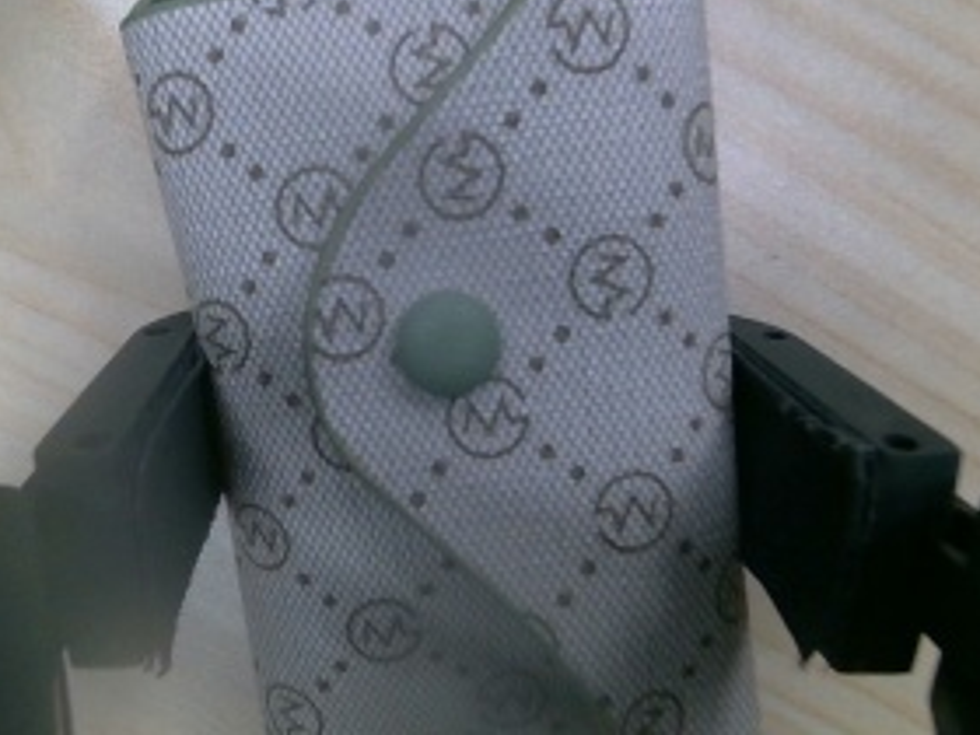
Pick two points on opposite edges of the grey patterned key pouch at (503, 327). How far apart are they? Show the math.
Actual size ≈ 4.9 cm
Edge pixels: (209, 354), (721, 308)
Size in the image = sqrt((721 - 209)^2 + (354 - 308)^2) = 514 px
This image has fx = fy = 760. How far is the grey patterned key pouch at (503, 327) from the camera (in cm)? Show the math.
Distance = focal length * actual size / size in the image = 760 * 4.9 / 514 = 7.2 cm
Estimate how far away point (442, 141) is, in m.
0.07
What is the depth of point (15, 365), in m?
0.11
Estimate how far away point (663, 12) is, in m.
0.07
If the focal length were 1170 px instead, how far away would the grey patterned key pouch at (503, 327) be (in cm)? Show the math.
Distance = focal length * actual size / size in the image = 1170 * 4.9 / 514 = 11.2 cm
